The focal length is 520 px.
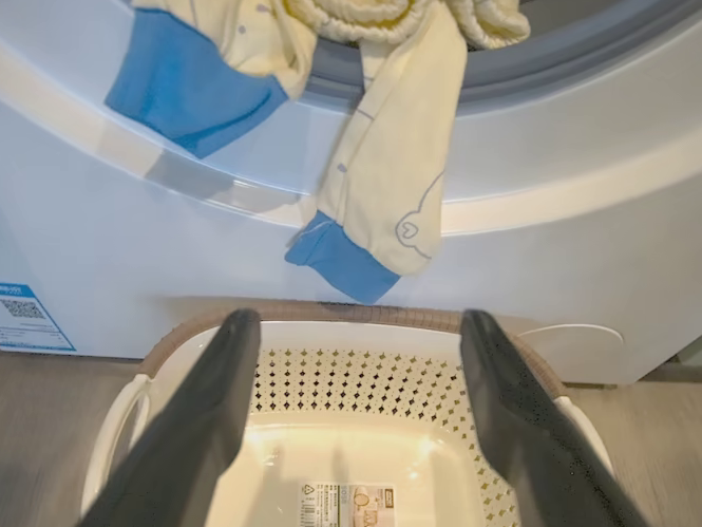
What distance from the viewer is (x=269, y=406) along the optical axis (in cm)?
46.4

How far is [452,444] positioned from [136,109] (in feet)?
1.288

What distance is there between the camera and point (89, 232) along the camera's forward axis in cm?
31.9

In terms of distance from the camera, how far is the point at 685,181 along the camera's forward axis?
0.881 ft

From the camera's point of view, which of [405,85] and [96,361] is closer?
[405,85]

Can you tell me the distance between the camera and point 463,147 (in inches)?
11.04

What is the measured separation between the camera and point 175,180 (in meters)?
0.287

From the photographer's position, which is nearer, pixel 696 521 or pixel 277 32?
pixel 277 32

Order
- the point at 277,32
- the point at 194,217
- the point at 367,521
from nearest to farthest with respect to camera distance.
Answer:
the point at 277,32
the point at 194,217
the point at 367,521

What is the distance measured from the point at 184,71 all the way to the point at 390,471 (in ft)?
1.233

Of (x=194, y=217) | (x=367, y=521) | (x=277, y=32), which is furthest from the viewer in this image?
(x=367, y=521)

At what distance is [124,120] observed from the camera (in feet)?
0.876

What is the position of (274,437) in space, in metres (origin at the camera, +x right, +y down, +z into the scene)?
(-0.067, 0.157, 0.467)

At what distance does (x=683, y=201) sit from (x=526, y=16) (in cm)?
13.8

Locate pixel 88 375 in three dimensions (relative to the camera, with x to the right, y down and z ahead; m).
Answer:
(-0.244, 0.105, 0.484)

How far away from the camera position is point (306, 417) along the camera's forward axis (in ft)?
1.553

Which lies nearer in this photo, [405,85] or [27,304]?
[405,85]

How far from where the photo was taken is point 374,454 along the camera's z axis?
0.466 metres

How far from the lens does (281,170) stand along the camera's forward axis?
0.971ft

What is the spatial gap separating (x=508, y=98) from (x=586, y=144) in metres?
0.056

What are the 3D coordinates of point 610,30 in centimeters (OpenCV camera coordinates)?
(11.5, -10.3, 22.1)

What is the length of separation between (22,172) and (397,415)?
0.355 m

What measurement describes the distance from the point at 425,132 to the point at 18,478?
43.8cm
